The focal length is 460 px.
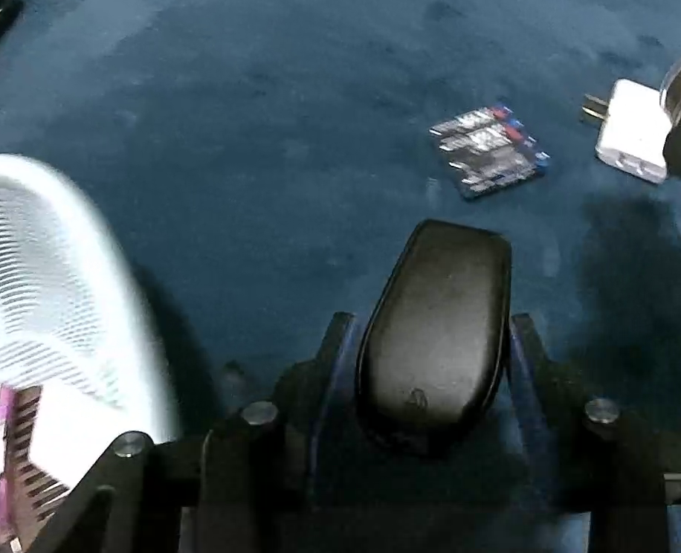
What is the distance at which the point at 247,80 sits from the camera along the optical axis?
0.860 feet

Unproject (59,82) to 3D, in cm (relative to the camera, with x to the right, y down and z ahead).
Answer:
(-23.4, -13.9, 29.2)

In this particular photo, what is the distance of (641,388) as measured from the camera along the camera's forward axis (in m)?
0.163

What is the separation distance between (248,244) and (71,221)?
0.091 metres

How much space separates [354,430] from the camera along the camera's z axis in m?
0.175

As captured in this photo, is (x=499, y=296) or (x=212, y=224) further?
(x=212, y=224)

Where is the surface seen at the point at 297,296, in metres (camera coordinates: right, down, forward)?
(-0.019, 0.009, 0.201)

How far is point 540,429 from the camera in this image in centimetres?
7.7

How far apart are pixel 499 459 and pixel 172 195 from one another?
0.652ft

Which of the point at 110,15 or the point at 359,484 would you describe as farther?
the point at 110,15

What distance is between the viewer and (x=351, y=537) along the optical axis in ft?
0.516

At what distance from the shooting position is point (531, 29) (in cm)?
26.4

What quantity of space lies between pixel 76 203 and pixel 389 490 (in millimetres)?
153

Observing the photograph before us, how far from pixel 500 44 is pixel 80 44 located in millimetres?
342

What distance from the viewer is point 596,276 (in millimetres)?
188

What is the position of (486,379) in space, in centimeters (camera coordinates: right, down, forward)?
(3.4, 2.5, 10.4)

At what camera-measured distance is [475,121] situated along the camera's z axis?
0.737ft

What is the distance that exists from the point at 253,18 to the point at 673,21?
34.5 cm

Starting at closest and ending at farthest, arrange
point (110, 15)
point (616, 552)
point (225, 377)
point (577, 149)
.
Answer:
point (616, 552)
point (225, 377)
point (577, 149)
point (110, 15)

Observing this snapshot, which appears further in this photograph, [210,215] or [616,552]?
[210,215]

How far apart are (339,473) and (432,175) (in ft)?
0.477

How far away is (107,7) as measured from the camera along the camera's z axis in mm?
332

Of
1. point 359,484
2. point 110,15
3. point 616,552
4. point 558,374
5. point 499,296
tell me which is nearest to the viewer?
point 616,552
